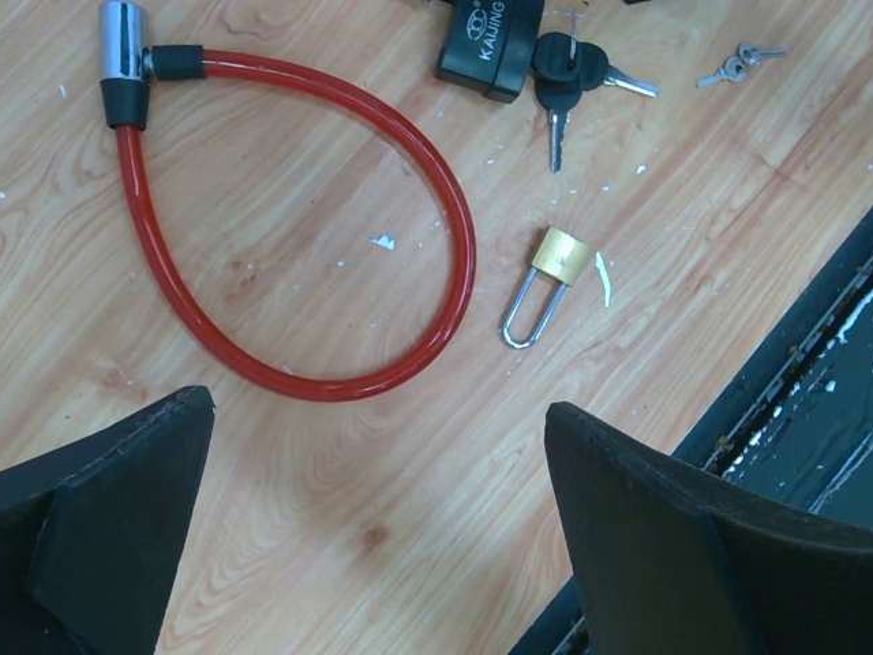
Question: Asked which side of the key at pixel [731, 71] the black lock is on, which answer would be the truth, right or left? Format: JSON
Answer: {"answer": "left"}

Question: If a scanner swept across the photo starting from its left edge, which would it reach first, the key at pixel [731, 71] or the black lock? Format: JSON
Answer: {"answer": "the black lock"}

